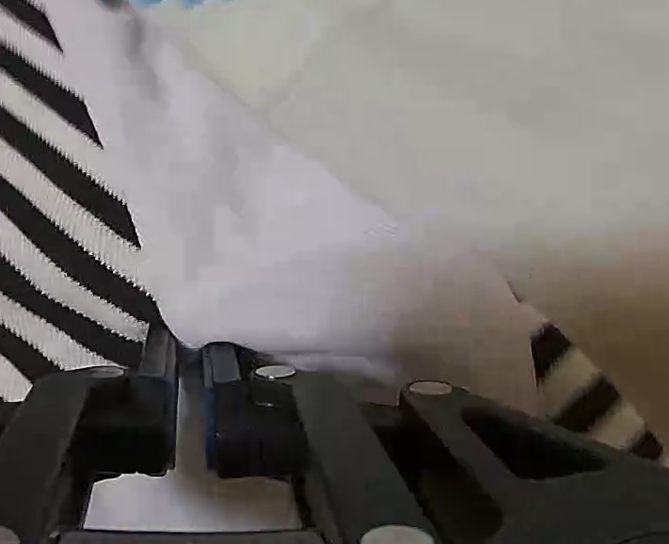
Can you tell me whether the spot at x=413, y=302 or the spot at x=378, y=7 is closer to the camera?
Answer:
spot at x=413, y=302
What is the direct line distance between the spot at x=412, y=200 and the spot at x=413, y=302, in m? Number only.
Answer:
0.046
please estimate depth for the spot at x=33, y=296
(in m) Number only.
Answer:
0.185
